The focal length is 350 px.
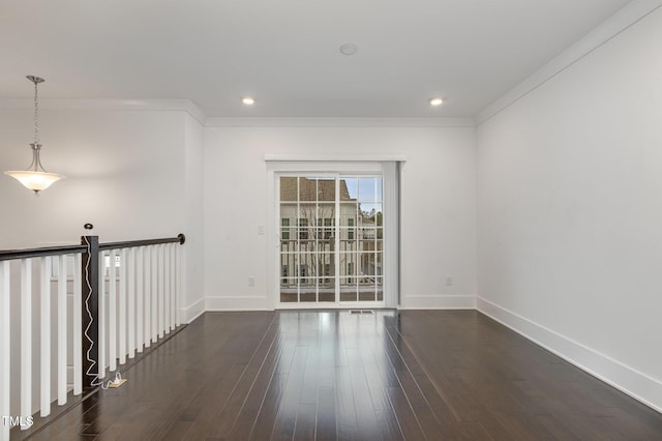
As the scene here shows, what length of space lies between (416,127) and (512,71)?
155 cm

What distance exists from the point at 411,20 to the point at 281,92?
5.65ft

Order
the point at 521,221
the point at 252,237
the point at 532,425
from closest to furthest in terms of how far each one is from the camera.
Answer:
the point at 532,425 → the point at 521,221 → the point at 252,237

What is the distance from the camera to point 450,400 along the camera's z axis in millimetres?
2266

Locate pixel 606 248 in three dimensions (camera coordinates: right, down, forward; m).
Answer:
(2.05, 0.21, 2.60)

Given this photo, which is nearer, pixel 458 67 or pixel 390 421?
pixel 390 421

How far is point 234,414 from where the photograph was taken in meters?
2.09

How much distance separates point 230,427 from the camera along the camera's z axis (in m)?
1.96

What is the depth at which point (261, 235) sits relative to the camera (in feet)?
15.5

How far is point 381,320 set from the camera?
422 centimetres

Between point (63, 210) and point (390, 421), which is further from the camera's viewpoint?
point (63, 210)

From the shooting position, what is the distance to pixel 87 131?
13.4ft

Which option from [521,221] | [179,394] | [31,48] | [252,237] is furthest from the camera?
[252,237]

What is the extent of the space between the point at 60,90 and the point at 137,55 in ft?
4.79

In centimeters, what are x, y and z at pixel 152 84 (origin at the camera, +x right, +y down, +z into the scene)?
(-184, -141, 360)

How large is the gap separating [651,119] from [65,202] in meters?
5.44

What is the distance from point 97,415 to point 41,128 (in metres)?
3.55

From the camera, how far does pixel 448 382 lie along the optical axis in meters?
2.52

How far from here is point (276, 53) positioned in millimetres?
2979

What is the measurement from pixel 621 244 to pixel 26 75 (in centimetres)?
531

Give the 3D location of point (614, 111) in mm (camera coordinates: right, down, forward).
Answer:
(2059, -791, 2529)

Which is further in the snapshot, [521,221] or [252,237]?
[252,237]

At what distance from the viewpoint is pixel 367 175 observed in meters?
4.96
